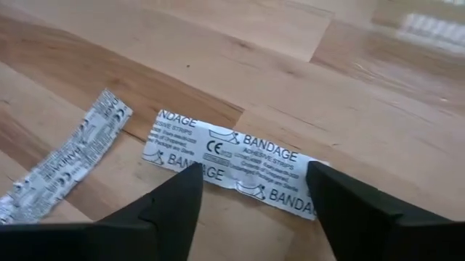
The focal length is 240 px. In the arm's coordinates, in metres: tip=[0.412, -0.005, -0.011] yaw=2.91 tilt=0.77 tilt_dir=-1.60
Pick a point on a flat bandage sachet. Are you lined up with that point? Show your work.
Flat bandage sachet: pixel (232, 163)
Going straight down, the gripper lands at: (260, 171)
Offset right in the image ≈ -0.013 m
Offset up in the image ≈ 0.004 m
Image right, in the arm's axes = (cos(yaw), sin(yaw)) = (cos(2.91), sin(2.91)) = (-0.973, 0.230)
Image up, in the arm's axes = (-sin(yaw), cos(yaw)) = (-0.230, -0.973)
Move = offset right · image right + offset up · image up = -0.013 · (-0.973, 0.230) + 0.004 · (-0.230, -0.973) = (0.012, -0.007) m
Goal = tip + move = (0.412, -0.005) + (0.012, -0.007) = (0.424, -0.012) m
Length of the move = √(0.012² + (-0.007)²) = 0.014 m
Lined up (within 0.02 m)? 0.014 < 0.02, so yes
